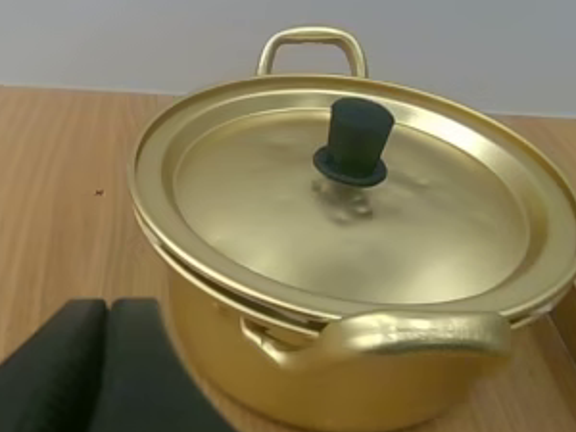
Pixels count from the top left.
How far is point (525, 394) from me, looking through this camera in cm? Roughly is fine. Its depth is about 32 cm.
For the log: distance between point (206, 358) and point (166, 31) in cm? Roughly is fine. It's about 25 cm.
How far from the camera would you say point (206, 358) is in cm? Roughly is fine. Maybe 28 cm.
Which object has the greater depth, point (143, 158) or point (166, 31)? Point (166, 31) is farther.
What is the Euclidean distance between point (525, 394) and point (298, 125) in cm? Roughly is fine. That's roughly 14 cm.
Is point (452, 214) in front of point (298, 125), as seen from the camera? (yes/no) Yes
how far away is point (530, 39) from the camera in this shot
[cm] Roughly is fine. About 49 cm.
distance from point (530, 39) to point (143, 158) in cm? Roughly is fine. That's roughly 30 cm.
